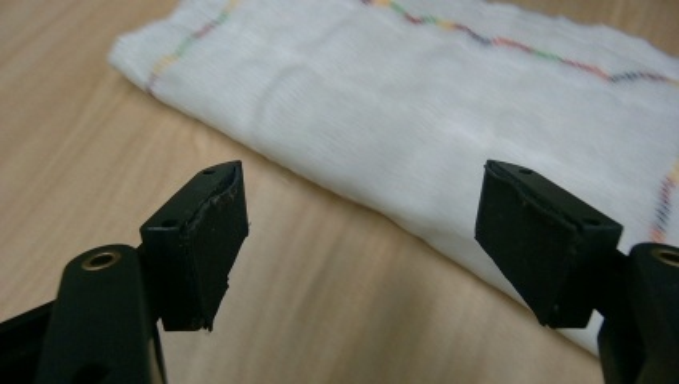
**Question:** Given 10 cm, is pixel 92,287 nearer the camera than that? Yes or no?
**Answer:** yes

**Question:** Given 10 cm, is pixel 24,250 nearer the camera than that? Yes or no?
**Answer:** no

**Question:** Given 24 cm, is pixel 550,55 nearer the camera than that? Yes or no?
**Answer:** yes

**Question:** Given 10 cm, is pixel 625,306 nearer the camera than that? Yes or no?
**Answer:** yes

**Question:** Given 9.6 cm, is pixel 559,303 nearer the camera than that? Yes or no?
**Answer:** yes

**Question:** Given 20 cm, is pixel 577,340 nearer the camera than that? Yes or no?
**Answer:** yes

